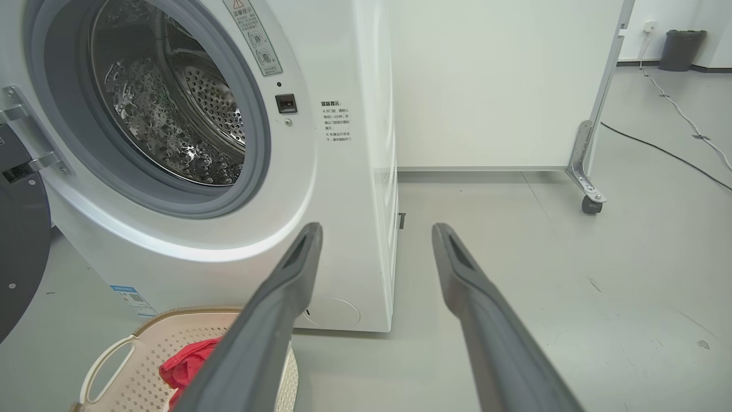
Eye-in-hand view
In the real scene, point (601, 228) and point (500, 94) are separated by 47 centimeters, point to point.
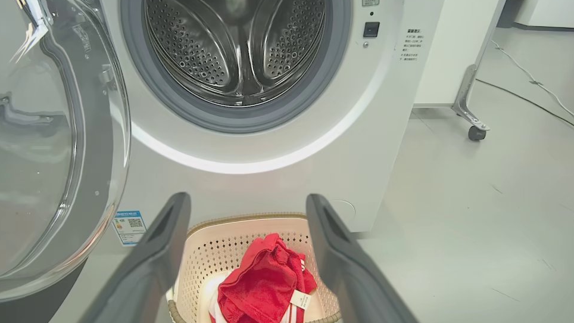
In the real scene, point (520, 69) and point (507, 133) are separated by 100 centimeters, point to point.
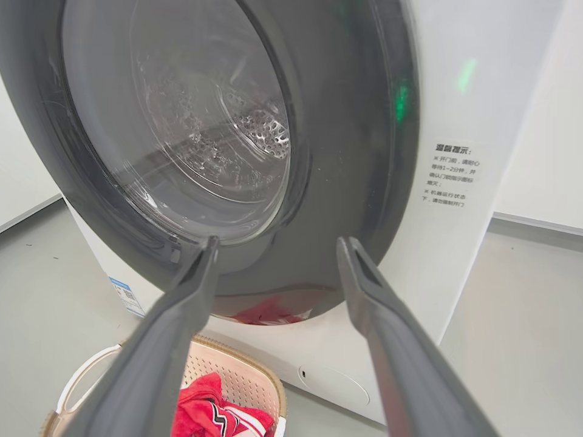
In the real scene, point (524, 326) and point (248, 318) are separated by 61 centimeters, point to point.
